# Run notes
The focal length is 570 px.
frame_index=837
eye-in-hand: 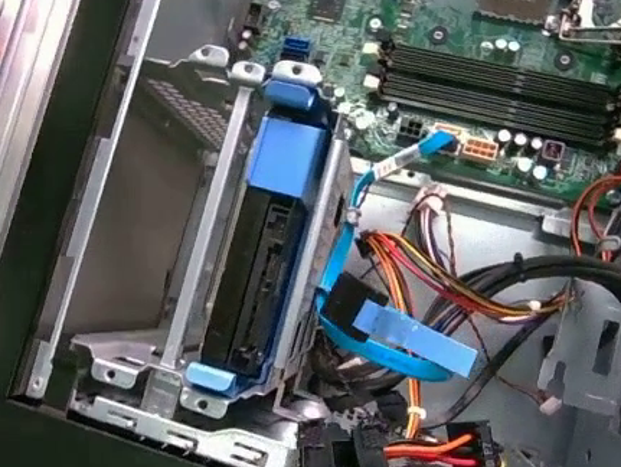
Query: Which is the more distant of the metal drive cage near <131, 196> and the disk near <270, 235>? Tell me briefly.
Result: The metal drive cage sits farther back.
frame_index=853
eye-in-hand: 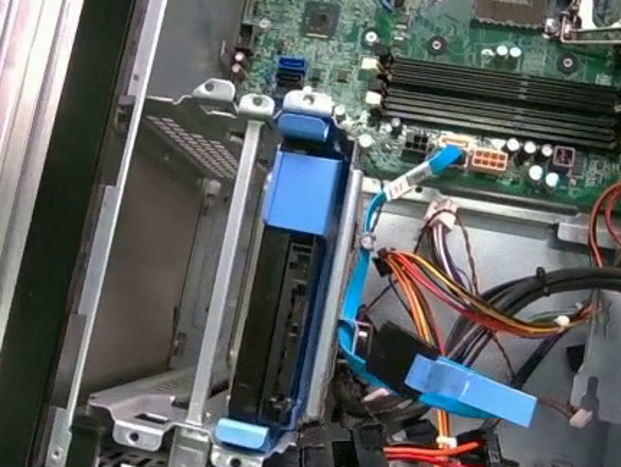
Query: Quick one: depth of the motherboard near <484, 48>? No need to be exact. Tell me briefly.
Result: It's 342 mm away.
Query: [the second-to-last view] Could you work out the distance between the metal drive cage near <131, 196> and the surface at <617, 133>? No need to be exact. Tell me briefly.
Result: That's roughly 261 mm.
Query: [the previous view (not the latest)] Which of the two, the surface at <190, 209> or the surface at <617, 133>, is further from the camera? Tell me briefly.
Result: The surface at <190, 209>, by depth.
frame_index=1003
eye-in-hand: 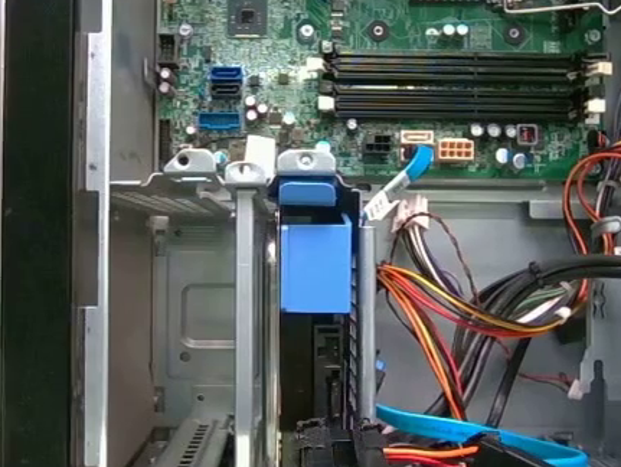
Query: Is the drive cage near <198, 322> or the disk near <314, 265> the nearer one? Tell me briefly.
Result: Looks like the disk.
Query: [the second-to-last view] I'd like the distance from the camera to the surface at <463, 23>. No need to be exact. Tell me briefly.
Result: Approximately 345 mm.
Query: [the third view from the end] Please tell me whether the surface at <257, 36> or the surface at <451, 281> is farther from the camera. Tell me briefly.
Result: My answer is the surface at <257, 36>.
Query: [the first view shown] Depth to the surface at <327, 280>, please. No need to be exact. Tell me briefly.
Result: Looks like 274 mm.
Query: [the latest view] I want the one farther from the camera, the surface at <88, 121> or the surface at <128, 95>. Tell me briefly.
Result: The surface at <128, 95>, I'd say.
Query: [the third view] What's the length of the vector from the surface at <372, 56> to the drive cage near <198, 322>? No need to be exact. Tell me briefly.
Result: 177 mm
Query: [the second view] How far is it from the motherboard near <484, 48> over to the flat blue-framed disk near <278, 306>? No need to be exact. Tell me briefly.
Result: Roughly 228 mm in a straight line.
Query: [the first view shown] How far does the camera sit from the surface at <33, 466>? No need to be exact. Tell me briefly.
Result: Looks like 189 mm.
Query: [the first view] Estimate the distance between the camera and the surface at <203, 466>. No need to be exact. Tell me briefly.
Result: Looks like 187 mm.
